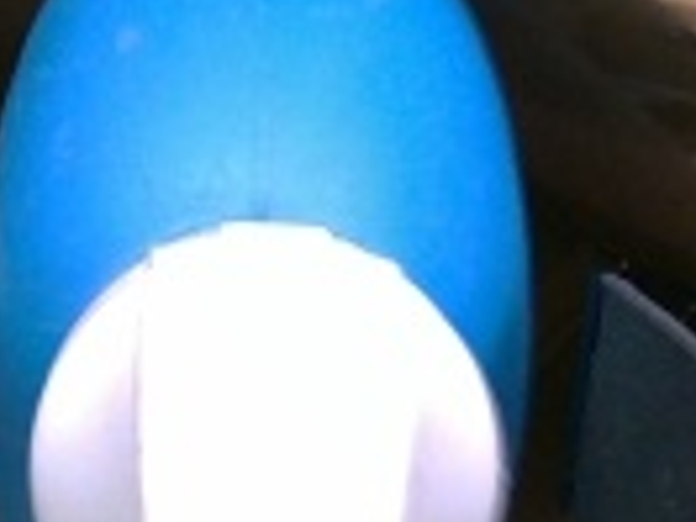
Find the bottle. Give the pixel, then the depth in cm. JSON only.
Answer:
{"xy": [255, 382], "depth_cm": 6.9}

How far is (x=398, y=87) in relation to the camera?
0.337 ft

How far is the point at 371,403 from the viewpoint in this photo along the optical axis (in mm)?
70

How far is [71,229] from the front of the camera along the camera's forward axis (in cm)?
9.4

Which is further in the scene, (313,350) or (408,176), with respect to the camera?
(408,176)

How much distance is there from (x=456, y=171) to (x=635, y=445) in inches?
1.07

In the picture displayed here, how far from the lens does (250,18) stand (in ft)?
0.334

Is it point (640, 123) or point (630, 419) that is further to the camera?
point (640, 123)

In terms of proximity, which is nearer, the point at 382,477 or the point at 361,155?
the point at 382,477

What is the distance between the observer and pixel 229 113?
3.75 inches

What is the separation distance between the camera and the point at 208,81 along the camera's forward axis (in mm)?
97

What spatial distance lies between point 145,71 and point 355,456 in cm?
4.4

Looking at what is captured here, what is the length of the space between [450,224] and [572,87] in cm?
5.5

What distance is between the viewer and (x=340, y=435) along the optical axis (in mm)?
69

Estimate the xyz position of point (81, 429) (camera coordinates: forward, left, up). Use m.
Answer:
(0.075, 0.018, -0.011)

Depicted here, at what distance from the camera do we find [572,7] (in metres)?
0.126

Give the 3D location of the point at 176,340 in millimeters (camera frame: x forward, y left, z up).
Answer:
(70, 11, -5)
